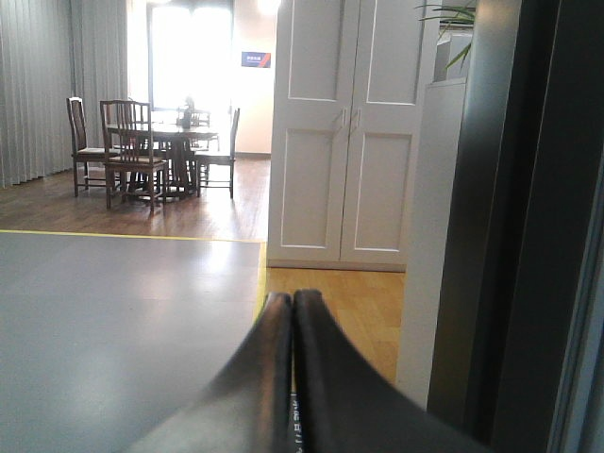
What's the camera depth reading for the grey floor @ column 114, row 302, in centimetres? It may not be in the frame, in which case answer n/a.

233 cm

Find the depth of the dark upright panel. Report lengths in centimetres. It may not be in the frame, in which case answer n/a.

28 cm

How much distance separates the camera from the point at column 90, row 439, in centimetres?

147 cm

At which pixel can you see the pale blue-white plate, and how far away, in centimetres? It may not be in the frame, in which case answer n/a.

n/a

